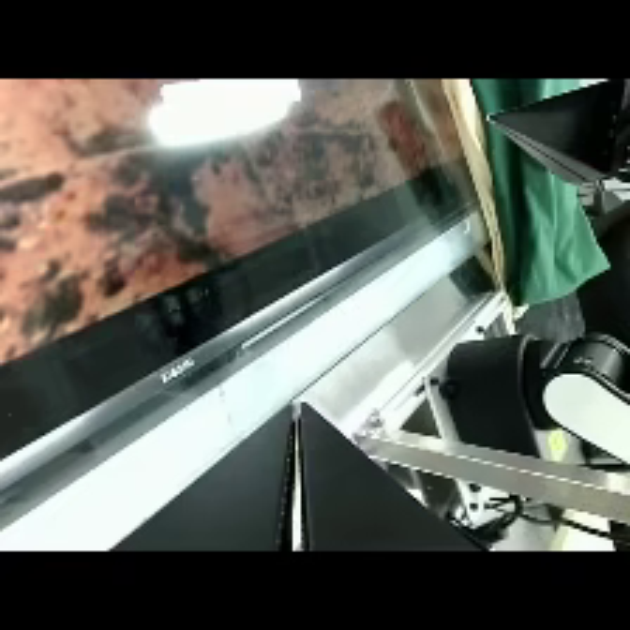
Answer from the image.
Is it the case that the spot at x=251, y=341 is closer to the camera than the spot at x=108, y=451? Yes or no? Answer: no
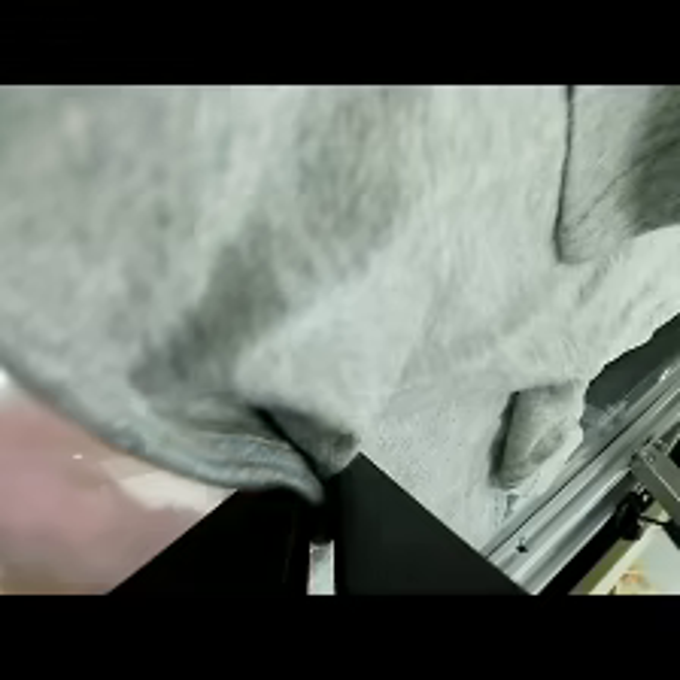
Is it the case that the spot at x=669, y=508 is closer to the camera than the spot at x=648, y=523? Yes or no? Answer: yes
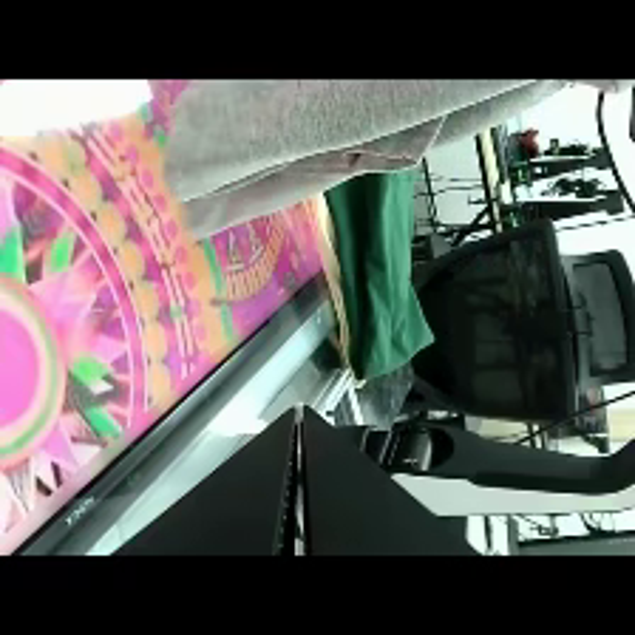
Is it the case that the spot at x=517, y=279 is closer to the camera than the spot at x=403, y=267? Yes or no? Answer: no
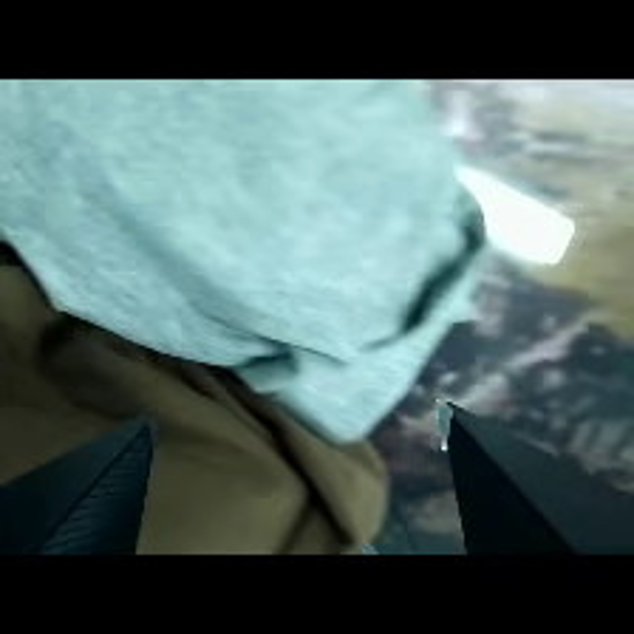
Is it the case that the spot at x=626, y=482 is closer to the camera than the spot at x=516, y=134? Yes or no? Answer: no
